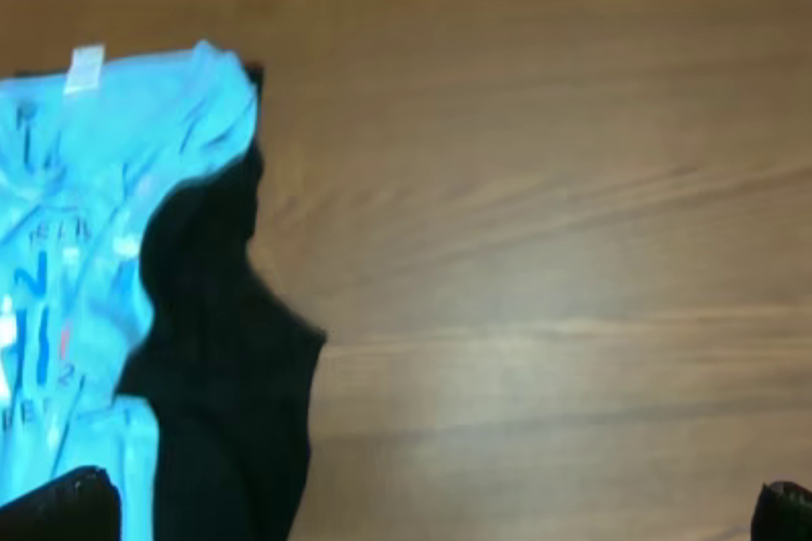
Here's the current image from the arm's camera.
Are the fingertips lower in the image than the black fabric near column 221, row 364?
yes
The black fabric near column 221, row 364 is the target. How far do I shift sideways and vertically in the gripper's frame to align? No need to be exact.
left: 16 cm, down: 20 cm
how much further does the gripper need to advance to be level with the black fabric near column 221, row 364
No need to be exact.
34 cm
